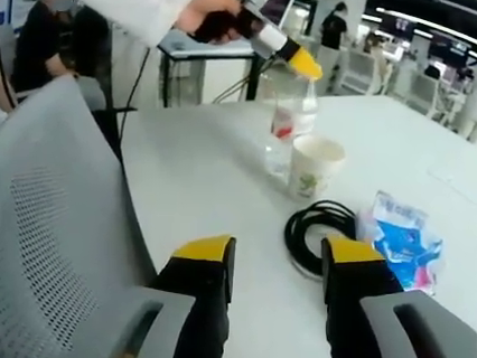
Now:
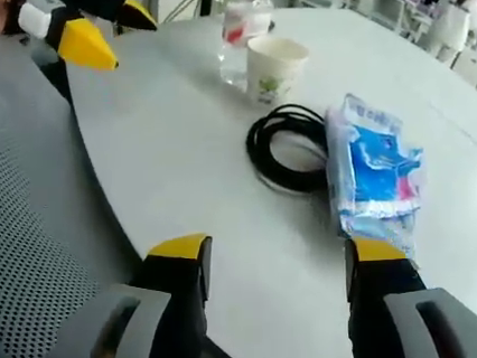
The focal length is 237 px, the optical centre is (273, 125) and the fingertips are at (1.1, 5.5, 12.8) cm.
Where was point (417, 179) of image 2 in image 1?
[435, 268]
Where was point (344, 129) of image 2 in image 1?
[371, 229]
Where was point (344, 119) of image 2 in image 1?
[373, 218]
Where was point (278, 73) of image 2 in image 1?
[317, 172]
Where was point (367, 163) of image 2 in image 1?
[389, 258]
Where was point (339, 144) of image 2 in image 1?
[366, 240]
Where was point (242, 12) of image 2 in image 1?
[291, 112]
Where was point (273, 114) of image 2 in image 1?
[311, 208]
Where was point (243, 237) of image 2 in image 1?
[271, 312]
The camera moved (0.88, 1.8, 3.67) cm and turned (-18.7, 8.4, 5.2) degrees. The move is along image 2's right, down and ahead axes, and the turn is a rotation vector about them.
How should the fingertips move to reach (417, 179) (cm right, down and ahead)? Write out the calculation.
In image 1: (435, 268)
Lens distortion: too large to triangulate
Depth by eye ≈ 24.4 cm
Right of the camera ≈ 17.4 cm
Down from the camera ≈ 6.6 cm
Offset = (right, down, depth) - fingertips = (17.4, 6.6, 24.4) - (1.1, 5.5, 12.8) = (16.3, 1.1, 11.6) cm
Is that point where the fingertips would close? no
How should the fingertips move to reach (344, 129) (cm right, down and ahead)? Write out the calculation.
In image 1: (371, 229)
Lens distortion: too large to triangulate
Depth by eye ≈ 19.2 cm
Right of the camera ≈ 5.9 cm
Down from the camera ≈ 0.3 cm
Offset = (right, down, depth) - fingertips = (5.9, 0.3, 19.2) - (1.1, 5.5, 12.8) = (4.8, -5.2, 6.4) cm
Is that point where the fingertips would close? no
